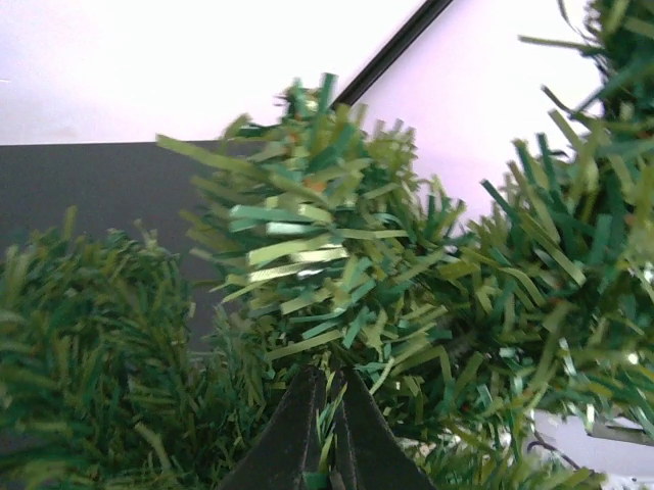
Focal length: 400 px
The distance between the lens and the point at column 201, row 130 is 63.0 cm.
The picture puts the point at column 445, row 69 at a depth of 79.3 cm.
The estimated distance from the point at column 187, row 188 to the point at column 445, row 69 is 55.8 cm.
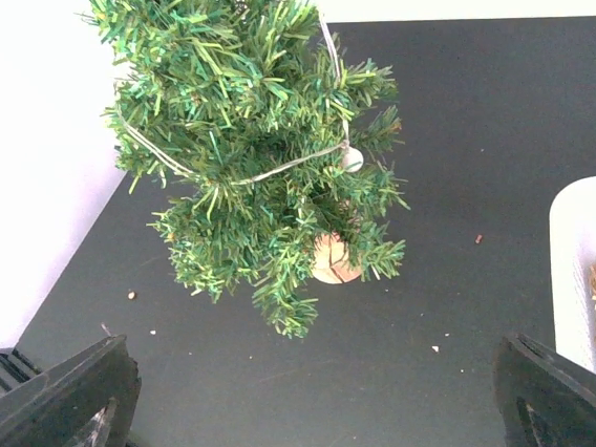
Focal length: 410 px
The distance between the lens and the point at column 222, row 5 is 21.8 cm.
The picture puts the point at column 261, row 151 at a depth of 28.3 cm.
The estimated distance from the point at column 394, row 129 to the point at column 188, row 368 is 38.1 cm.
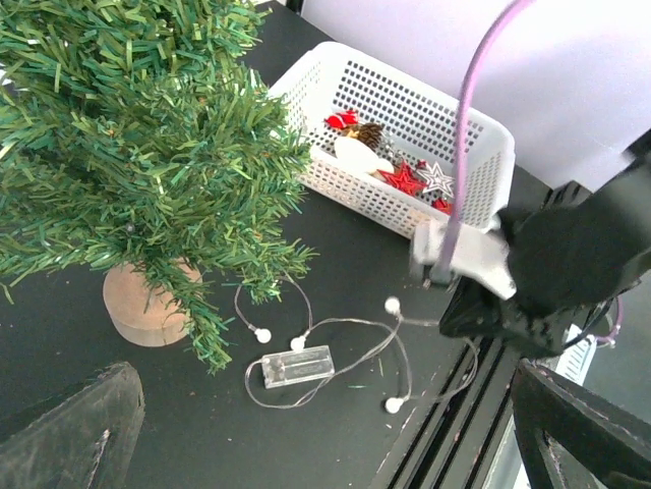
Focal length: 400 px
The distance between the lens and the point at column 287, row 424 is 41.3 cm.
The picture puts the point at column 309, row 203 at a depth of 58.4 cm.
The estimated distance from the point at column 470, row 174 to the point at column 349, row 374 is 40.3 cm.
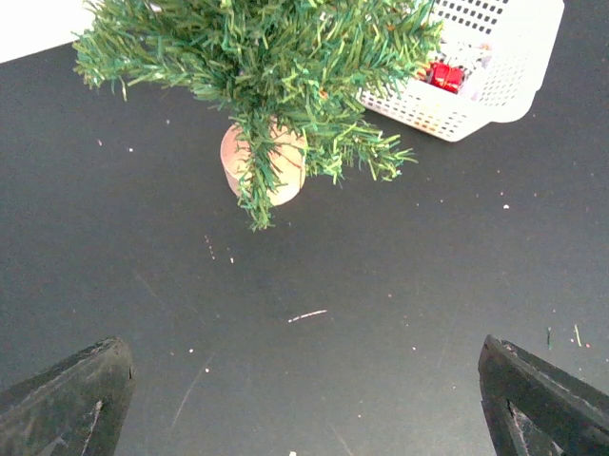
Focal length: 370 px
The distance between the lens and the point at column 29, row 427 is 6.2 cm.
The picture puts the point at column 284, row 397 at a depth of 36.5 cm.
The estimated distance from the point at column 324, row 161 to the point at column 329, row 442 is 27.3 cm.
